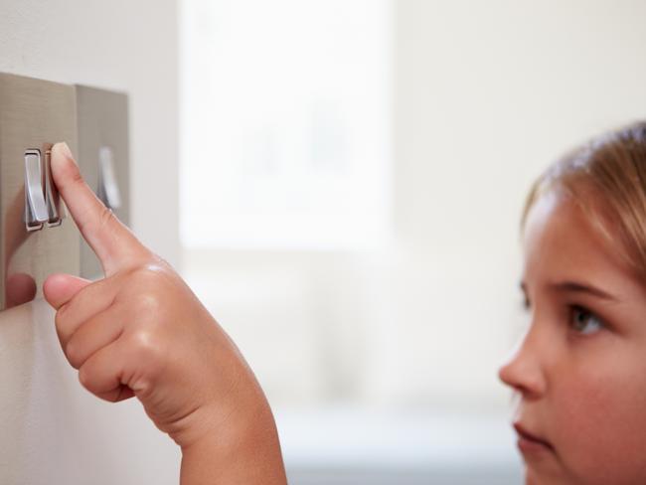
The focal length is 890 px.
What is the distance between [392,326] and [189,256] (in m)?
0.90

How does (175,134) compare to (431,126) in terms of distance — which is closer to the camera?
(175,134)

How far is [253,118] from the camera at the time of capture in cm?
381

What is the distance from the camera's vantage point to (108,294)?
420 mm

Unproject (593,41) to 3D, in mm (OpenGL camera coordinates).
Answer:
(1114, 828, -3662)

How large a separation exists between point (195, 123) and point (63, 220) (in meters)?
3.39

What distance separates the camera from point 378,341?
3.71 meters

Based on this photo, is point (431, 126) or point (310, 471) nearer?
point (310, 471)

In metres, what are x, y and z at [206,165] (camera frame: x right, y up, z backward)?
(-0.50, 0.33, -3.81)

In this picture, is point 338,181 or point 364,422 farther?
point 338,181

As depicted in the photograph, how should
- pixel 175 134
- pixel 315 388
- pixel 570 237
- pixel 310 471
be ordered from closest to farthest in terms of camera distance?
1. pixel 175 134
2. pixel 570 237
3. pixel 310 471
4. pixel 315 388

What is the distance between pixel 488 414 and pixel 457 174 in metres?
1.02

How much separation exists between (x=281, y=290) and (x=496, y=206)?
956 millimetres

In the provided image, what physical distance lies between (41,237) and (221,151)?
3.43 m

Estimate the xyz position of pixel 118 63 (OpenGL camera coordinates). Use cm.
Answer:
(-13, 11, -57)

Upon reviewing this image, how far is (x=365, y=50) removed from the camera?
3754 mm

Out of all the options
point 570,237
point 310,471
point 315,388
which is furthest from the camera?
point 315,388

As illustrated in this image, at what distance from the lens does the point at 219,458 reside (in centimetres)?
49

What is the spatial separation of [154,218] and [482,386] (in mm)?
3006

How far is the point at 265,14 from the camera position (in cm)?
374

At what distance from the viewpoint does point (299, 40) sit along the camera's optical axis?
3.76 metres

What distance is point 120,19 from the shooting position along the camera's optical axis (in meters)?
0.57

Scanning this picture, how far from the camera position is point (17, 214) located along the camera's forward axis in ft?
1.33
